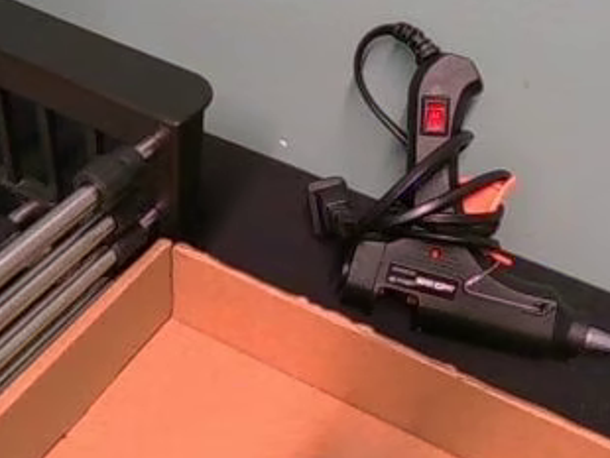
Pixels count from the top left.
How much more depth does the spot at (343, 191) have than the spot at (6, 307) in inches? Roughly 4.6 in
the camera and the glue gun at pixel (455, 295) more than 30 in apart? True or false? False
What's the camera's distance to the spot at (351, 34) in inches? Roughly 13.2 in
